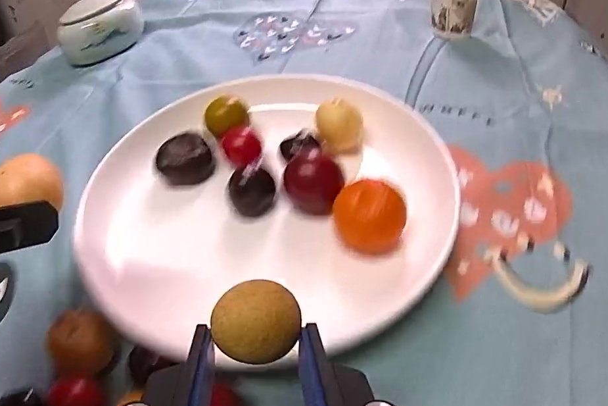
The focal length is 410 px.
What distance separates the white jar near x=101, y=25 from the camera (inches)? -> 19.2 in
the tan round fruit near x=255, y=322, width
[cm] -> 2.6 cm
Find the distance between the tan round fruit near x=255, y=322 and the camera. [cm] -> 11.0 cm
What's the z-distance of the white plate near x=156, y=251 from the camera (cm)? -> 26.9 cm
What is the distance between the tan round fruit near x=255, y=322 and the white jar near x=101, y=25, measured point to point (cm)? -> 54.4 cm
